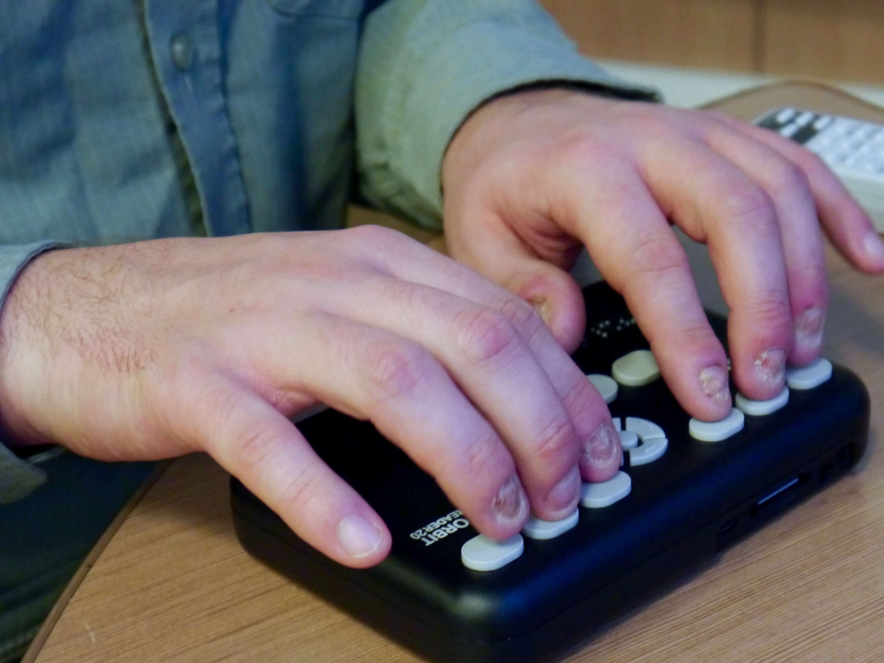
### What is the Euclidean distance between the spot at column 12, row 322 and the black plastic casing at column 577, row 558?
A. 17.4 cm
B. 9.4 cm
A.

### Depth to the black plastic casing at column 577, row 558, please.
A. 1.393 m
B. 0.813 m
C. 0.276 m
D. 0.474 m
D.

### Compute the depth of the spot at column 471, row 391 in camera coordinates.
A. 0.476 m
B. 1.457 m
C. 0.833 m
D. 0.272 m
A.

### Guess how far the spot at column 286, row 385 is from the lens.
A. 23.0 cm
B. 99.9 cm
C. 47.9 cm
C.

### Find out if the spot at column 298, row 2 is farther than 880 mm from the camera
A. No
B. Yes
A.

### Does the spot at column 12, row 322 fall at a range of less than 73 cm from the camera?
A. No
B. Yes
B.

